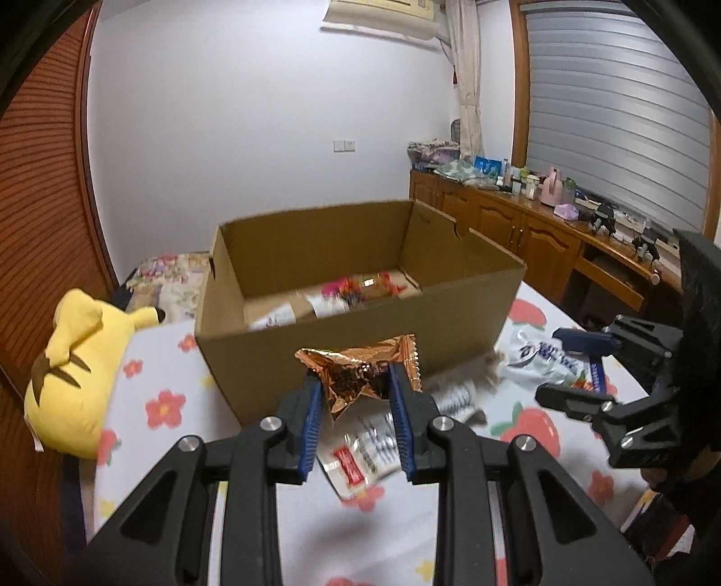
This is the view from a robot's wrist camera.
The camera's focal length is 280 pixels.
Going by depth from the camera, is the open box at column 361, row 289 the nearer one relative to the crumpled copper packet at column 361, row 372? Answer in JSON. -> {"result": false}
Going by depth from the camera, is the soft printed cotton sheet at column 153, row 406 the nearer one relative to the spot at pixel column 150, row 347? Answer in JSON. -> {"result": true}
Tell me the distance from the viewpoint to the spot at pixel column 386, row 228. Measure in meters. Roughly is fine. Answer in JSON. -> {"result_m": 0.44}
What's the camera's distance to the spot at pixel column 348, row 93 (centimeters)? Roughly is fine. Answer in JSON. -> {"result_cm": 163}
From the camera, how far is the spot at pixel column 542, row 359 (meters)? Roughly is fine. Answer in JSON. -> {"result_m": 0.15}
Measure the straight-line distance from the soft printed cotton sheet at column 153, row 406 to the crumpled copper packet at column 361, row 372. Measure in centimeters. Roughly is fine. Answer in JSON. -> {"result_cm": 27}
